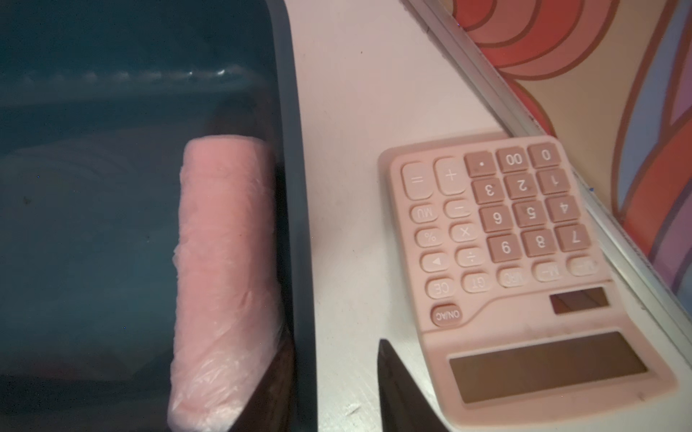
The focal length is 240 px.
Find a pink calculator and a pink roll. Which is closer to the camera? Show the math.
Pink calculator: at (537, 350), depth ≈ 13.2 cm
Pink roll: at (229, 323), depth ≈ 10.5 cm
Comparison: 10.5 < 13.2
Closer to the camera: pink roll
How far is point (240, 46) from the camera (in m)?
0.153
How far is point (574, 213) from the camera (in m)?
0.151
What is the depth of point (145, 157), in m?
0.162
